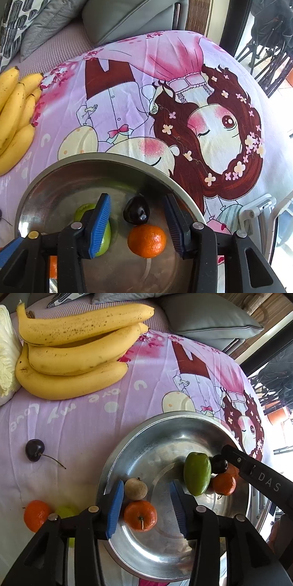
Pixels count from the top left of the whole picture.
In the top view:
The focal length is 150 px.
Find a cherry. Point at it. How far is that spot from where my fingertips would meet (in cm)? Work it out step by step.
Where the fingertips would meet: at (136, 199), depth ≈ 12.9 cm
Cherry: at (136, 213), depth ≈ 13.5 cm
Forward = object depth - fingertip depth = 13.5 - 12.9 = 0.6 cm
Right of the fingertips ≈ 0.0 cm
Down from the fingertips ≈ 1.6 cm
Straight-line distance = √(forward² + right² + down²) = √(0.6² + 0.0² + 1.6²) = 1.7 cm
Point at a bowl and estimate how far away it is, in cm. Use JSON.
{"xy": [108, 160], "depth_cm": 14.5}
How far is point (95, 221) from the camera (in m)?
0.083
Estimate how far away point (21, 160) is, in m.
0.198
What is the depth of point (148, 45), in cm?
23.3
